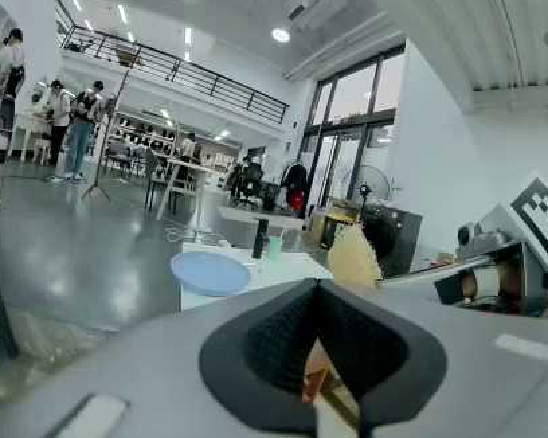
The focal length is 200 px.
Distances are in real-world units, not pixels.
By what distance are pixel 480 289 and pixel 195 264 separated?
707 millimetres

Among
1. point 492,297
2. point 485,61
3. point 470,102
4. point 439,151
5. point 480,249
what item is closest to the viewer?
point 492,297

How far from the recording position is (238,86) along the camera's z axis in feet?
16.72

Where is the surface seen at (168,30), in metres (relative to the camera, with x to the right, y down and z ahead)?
(-3.112, -4.759, 3.867)

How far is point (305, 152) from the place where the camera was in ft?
17.52

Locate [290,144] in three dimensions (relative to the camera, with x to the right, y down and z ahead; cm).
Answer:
(43.8, -212.0, 552.0)

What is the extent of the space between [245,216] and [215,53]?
475.1 centimetres

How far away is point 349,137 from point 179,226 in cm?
364.6

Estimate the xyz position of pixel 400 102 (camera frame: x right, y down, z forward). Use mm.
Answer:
(1977, -1825, 2467)

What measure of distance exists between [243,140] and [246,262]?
5.68 metres

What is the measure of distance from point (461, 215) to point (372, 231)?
3.517 feet

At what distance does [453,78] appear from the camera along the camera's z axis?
3.917ft

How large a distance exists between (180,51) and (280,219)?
17.109 feet

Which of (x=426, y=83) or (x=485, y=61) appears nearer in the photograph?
(x=485, y=61)

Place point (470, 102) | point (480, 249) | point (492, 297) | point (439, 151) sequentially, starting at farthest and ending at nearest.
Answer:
point (439, 151), point (470, 102), point (480, 249), point (492, 297)

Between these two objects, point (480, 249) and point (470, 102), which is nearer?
point (480, 249)

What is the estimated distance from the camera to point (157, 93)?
14.564 feet

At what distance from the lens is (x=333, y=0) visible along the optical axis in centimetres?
255.1

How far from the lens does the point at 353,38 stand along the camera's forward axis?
121.35 inches

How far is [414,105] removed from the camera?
2250mm

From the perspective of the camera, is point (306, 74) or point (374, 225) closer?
point (374, 225)

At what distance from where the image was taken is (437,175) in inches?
78.33

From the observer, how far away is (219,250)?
2.836 feet
